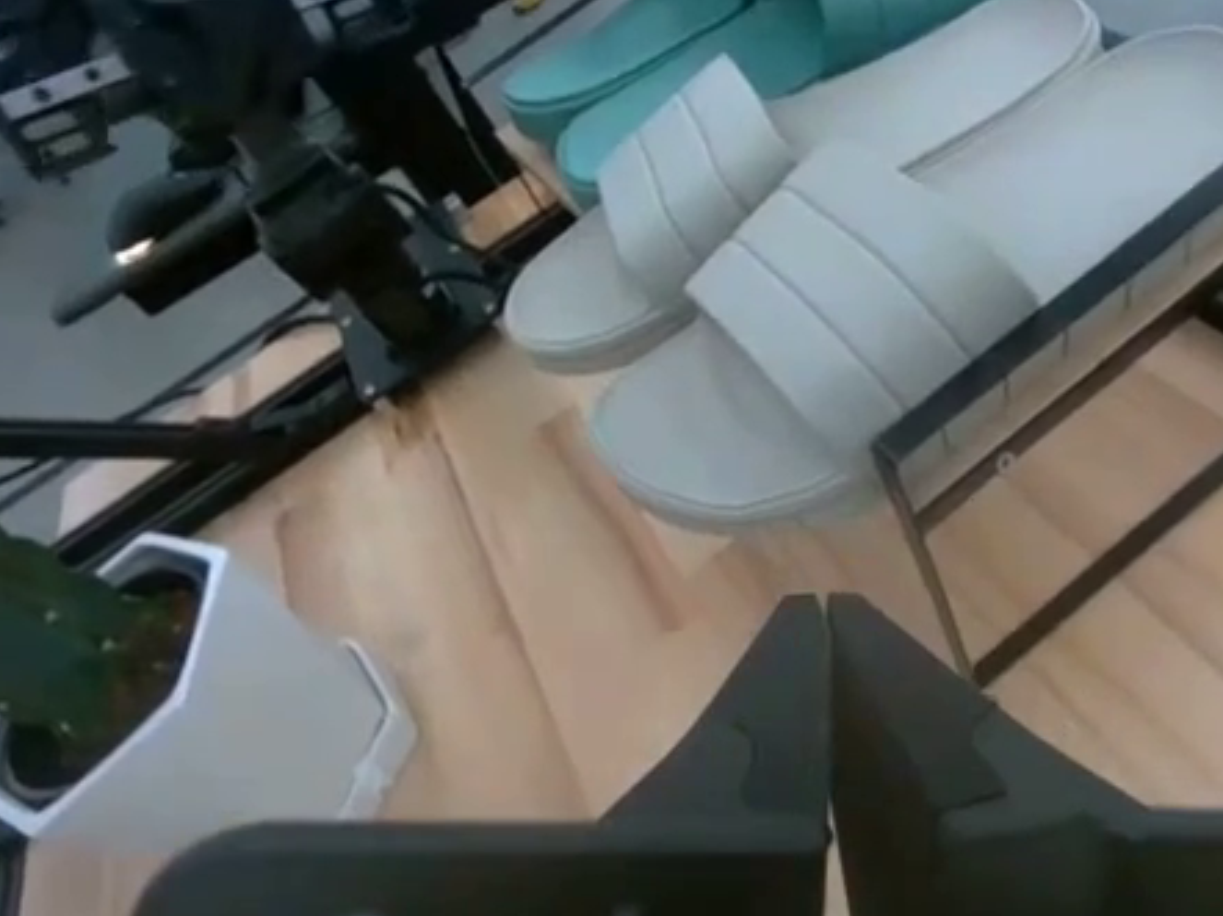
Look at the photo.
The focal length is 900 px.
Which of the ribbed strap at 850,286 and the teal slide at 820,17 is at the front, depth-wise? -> The ribbed strap
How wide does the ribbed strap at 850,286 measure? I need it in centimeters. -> 6.9 centimeters
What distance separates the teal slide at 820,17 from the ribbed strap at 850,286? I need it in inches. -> 9.2 inches
